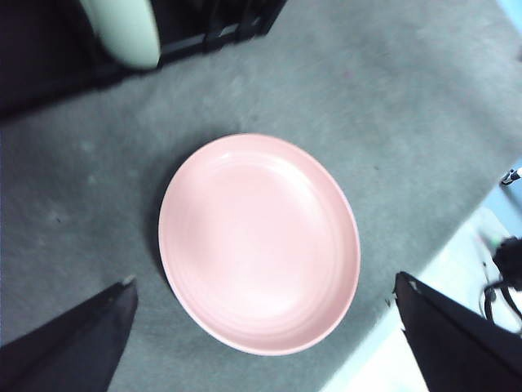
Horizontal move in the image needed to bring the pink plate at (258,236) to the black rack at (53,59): left.
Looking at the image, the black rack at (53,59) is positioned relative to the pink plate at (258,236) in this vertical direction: up.
